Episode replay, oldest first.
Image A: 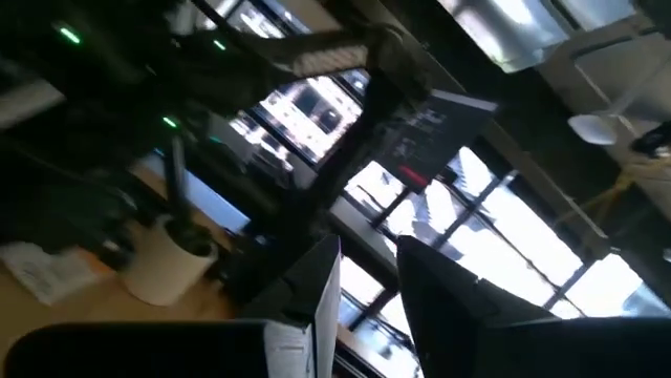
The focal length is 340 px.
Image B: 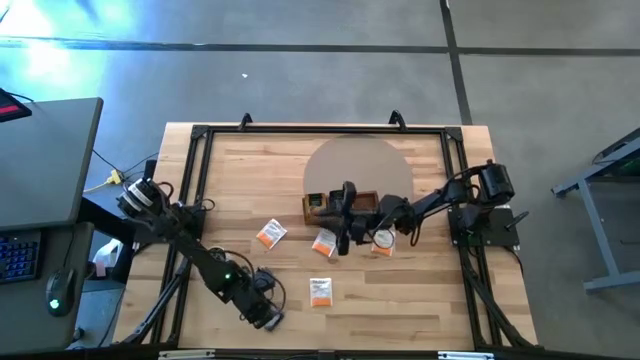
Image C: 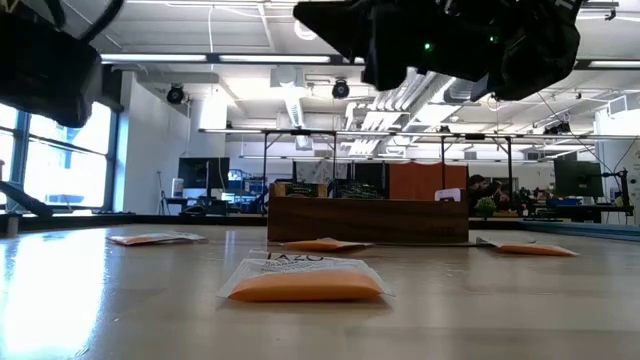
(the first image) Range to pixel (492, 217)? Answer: 3.42 metres
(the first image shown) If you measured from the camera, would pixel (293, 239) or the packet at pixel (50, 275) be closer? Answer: The packet at pixel (50, 275)
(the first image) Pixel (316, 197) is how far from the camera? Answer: 0.51 metres
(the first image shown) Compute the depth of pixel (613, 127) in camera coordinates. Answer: 2.78 metres
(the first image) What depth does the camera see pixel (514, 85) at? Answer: 3.22 metres
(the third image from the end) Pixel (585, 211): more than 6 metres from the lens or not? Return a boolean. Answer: False
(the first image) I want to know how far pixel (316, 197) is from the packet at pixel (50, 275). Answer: 0.31 metres
